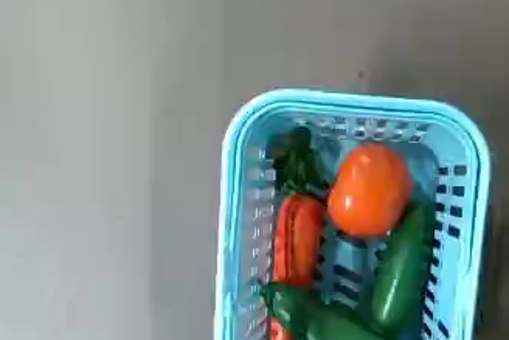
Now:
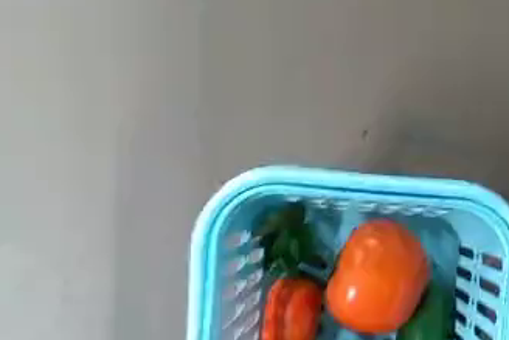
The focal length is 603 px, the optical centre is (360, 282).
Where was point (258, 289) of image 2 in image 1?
[272, 204]
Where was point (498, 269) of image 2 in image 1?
[464, 174]
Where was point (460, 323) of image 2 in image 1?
[438, 230]
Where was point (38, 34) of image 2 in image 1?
out of view
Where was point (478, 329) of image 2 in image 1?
[450, 227]
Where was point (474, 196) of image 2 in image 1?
[442, 111]
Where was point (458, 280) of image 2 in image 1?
[437, 195]
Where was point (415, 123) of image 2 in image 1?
[403, 67]
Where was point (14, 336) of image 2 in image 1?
[68, 246]
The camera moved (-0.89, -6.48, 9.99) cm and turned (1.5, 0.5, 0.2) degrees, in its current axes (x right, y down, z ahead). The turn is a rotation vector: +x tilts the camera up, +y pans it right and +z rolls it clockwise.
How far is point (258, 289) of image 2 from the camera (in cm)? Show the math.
Match in image 1: (272, 204)
Lens distortion: small
Corrected for the turn = (272, 204) rotated by (-1.5, -0.5, -0.2) degrees = (267, 220)
Parallax in y = 220 - 289 = -69 px
Pixels from centre = 220 - 282 = -62 px
Depth = (focal length × move down - pixels from centre × move ahead) / parallax = (603 × (-6.48) - (-62) × 9.99) / (-69) = (-3907.44 - (-619.38)) / (-69) = -3288.06 / (-69) = 47.7 cm
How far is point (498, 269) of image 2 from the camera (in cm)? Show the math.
Match in image 1: (464, 174)
Lens distortion: small
Corrected for the turn = (464, 174) rotated by (-1.5, -0.5, -0.2) degrees = (458, 190)
Parallax in y = 190 - 269 = -79 px
Pixels from centre = 190 - 282 = -92 px
Depth = (focal length × move down - pixels from centre × move ahead) / parallax = (603 × (-6.48) - (-92) × 9.99) / (-79) = (-3907.44 - (-919.08)) / (-79) = -2988.36 / (-79) = 37.8 cm
